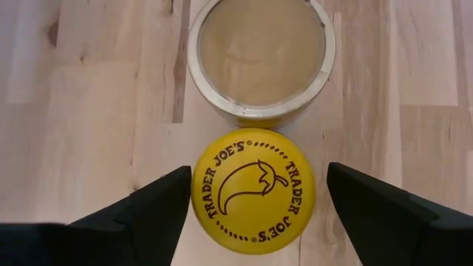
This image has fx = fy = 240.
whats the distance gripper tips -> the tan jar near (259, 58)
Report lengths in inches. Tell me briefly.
About 2.0 inches straight-line.

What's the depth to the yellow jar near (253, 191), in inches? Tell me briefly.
3.5 inches, roughly.

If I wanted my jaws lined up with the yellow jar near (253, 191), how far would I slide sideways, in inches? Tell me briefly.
0.2 inches to the left, roughly.

